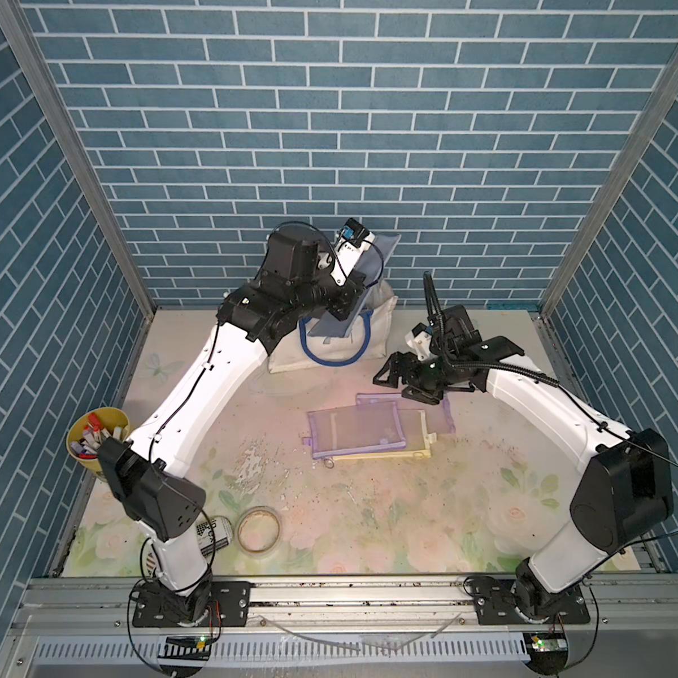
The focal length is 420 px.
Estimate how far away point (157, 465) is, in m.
0.438
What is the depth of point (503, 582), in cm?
77.0
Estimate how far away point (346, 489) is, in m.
0.892
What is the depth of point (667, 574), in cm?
83.4
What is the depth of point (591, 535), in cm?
49.2
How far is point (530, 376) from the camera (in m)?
0.561
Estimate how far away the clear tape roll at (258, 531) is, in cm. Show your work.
Physical span ≈ 9.3 cm
Opposite edges: (235, 531), (281, 531)
Span in the image = 281 − 235 = 46 px
Depth = focal length × physical span / span in the image = 420 × 9.3 / 46 = 84.9 cm
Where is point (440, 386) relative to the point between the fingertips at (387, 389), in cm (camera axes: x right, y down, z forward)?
7.8, -1.7, -11.1
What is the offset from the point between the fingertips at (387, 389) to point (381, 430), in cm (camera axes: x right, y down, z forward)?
0.0, 11.0, 12.1
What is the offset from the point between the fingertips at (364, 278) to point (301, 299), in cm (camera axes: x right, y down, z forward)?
-9.8, 5.2, -14.4
